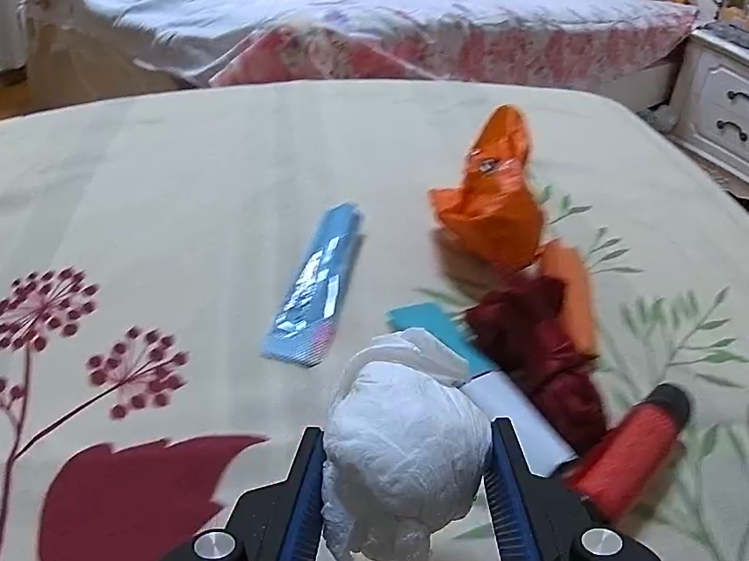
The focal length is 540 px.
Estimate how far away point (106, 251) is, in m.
0.235
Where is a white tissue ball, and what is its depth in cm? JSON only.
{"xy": [406, 442], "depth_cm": 9.8}
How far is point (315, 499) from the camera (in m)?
0.097
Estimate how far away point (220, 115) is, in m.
0.353
